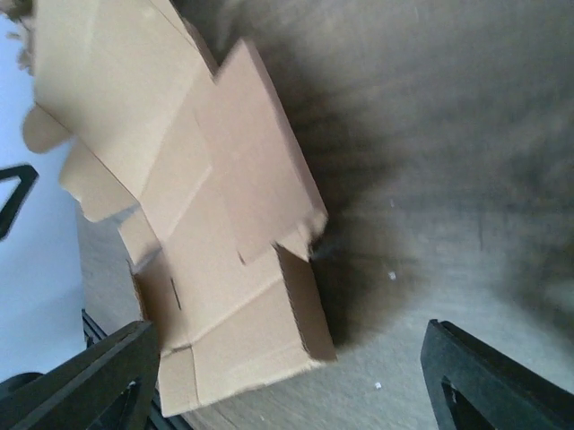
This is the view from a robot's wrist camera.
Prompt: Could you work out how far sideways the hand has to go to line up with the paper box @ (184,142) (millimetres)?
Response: Left: 78 millimeters

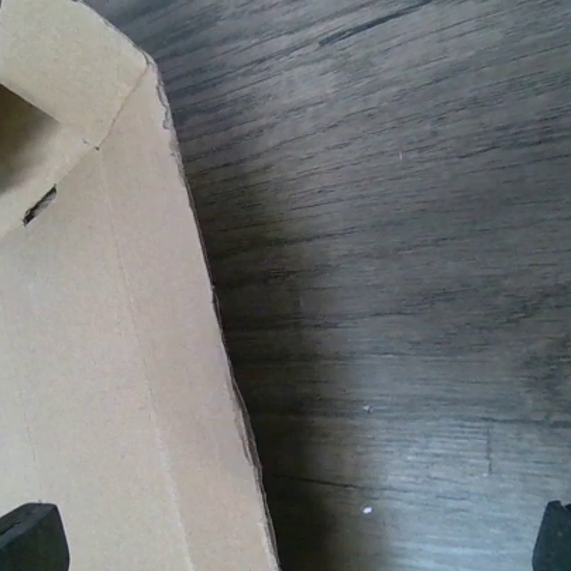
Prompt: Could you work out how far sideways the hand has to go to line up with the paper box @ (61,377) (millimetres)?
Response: Left: 94 millimeters

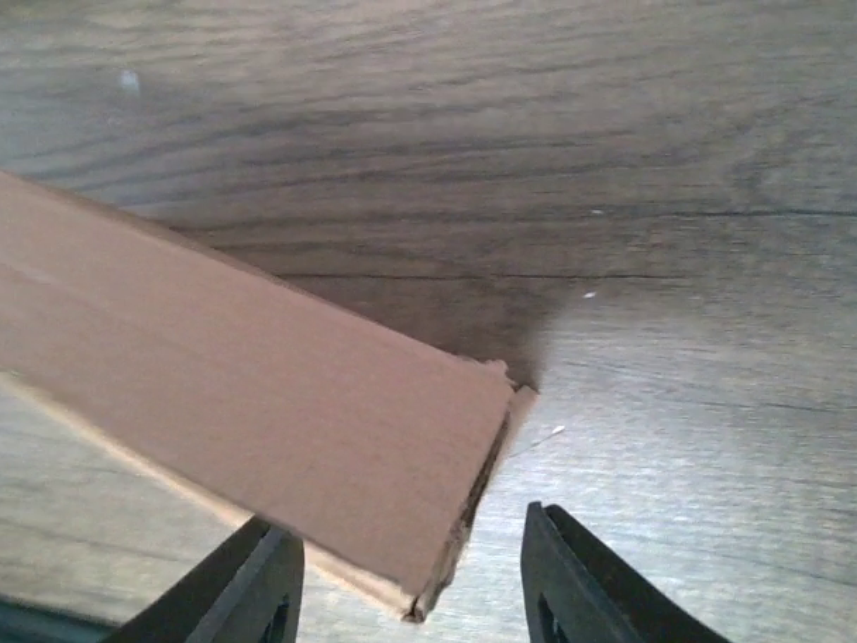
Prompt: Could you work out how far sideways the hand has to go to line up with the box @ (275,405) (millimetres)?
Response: Left: 25 millimeters

